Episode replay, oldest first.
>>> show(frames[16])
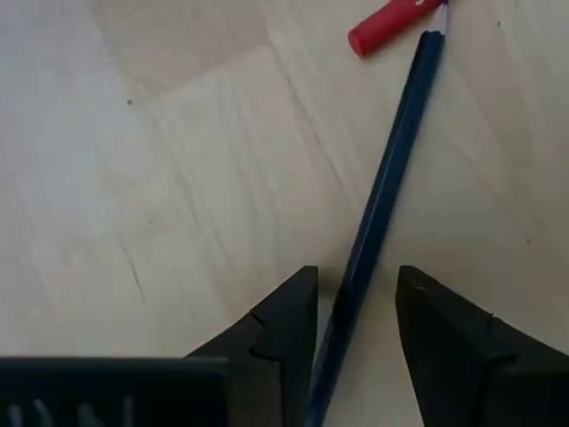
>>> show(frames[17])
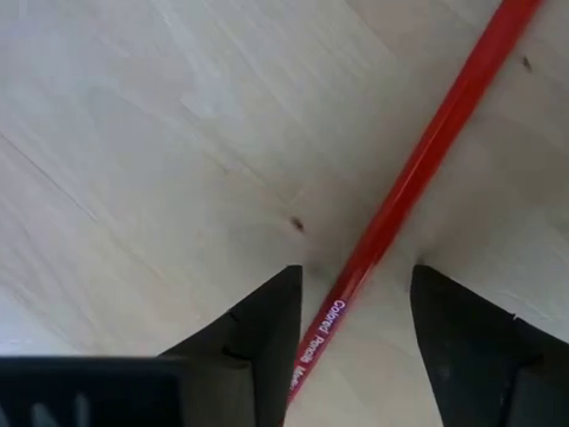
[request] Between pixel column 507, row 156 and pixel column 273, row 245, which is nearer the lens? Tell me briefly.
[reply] Pretty sure it's pixel column 507, row 156.
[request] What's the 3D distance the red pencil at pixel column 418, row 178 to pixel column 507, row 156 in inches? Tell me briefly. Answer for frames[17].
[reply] I'd say 0.9 inches.
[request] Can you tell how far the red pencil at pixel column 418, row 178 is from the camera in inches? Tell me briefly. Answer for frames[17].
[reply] Approximately 3.6 inches.
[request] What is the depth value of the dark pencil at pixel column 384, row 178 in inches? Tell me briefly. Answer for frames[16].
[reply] The dark pencil at pixel column 384, row 178 sits about 4.1 inches away.
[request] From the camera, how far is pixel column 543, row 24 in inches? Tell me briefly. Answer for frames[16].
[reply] Its depth is about 4.1 inches.
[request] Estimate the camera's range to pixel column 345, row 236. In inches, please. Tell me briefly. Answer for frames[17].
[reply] I'd say 4.0 inches.
